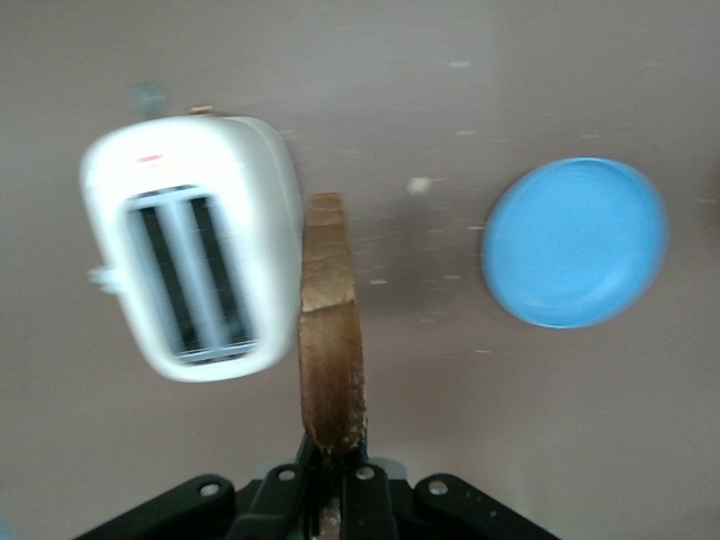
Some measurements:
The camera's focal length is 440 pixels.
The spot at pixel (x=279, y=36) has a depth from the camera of 442 millimeters.
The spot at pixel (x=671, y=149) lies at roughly 484 millimeters from the camera.
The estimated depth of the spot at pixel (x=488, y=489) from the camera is 626 millimeters.
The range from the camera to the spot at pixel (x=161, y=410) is 574 millimeters.
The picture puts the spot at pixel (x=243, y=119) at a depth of 452 millimeters.
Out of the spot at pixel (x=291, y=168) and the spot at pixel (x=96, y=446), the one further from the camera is the spot at pixel (x=96, y=446).
